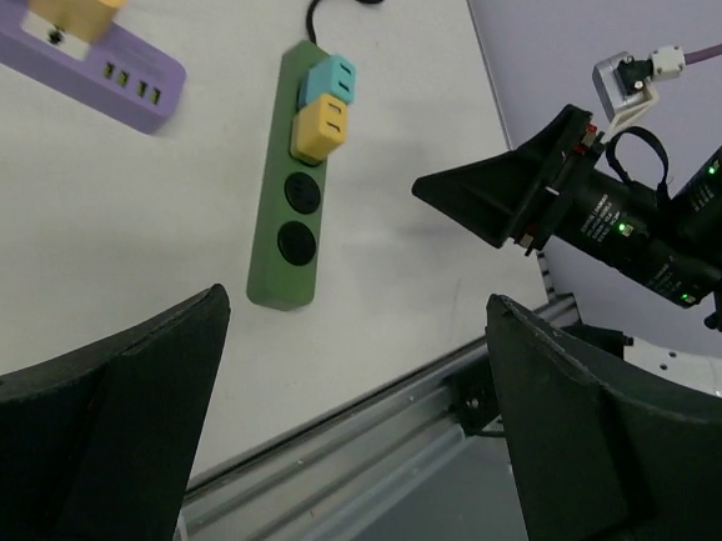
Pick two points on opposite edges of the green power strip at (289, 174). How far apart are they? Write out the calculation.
Actual size ≈ 5.1 cm
Edges: (264, 172), (323, 179)
Size in the image = √((323 − 264)² + (179 − 172)²) = 59 px
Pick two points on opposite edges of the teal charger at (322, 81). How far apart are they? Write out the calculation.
Actual size ≈ 4.7 cm
Edges: (301, 84), (355, 78)
Size in the image = √((355 − 301)² + (84 − 78)²) = 54 px
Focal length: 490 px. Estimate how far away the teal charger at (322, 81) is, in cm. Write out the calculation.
Depth = focal length × actual size ÷ size in the image = 490 × 4.7 ÷ 54 = 42.6 cm
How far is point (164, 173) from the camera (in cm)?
35.6
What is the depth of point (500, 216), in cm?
33.3
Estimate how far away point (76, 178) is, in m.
0.31
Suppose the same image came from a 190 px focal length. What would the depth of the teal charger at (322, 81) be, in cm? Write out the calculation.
Depth = focal length × actual size ÷ size in the image = 190 × 4.7 ÷ 54 = 16.5 cm
